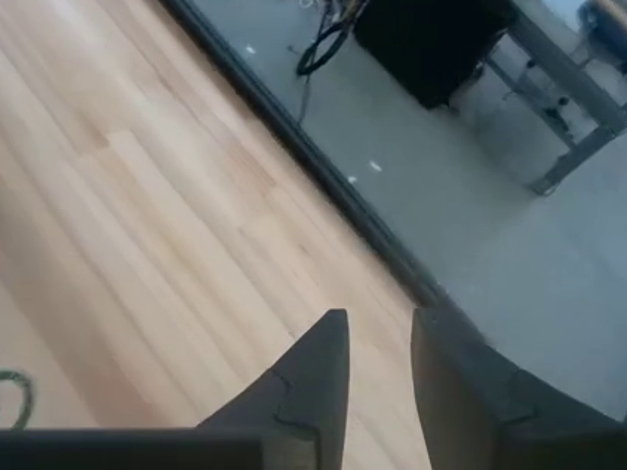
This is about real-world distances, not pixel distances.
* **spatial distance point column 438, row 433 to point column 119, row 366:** 0.9 feet.
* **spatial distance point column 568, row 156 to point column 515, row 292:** 3.0 feet.
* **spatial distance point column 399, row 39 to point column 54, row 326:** 8.0 feet.
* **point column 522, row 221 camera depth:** 7.6 feet.
